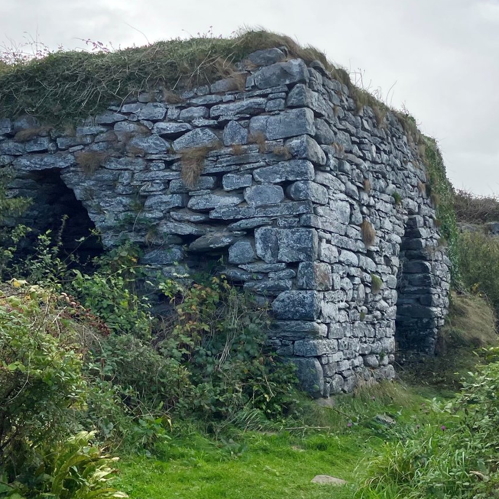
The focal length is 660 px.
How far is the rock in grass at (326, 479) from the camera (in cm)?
501.6
